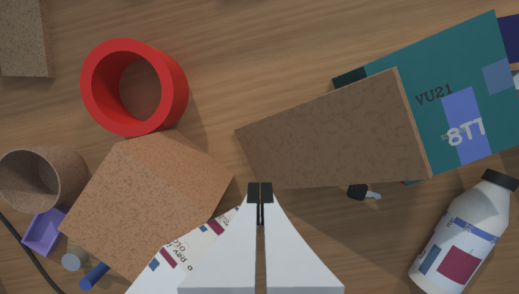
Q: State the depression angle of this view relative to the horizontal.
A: 79°
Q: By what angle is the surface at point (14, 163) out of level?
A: 85°
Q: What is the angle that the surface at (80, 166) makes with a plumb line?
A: 9°
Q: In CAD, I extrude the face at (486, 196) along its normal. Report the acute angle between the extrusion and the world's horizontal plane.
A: 38°
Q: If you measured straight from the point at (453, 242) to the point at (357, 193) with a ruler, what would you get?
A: 110 mm
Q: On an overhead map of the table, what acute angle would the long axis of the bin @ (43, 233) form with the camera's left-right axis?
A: 56°
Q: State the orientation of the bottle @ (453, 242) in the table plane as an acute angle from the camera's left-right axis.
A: 66°
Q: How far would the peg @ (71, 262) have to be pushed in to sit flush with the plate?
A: 14 mm
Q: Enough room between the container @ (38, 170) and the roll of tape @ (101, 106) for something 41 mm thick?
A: yes
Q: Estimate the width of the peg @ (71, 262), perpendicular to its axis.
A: 25 mm
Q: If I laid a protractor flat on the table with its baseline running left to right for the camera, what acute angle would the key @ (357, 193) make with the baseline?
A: 15°
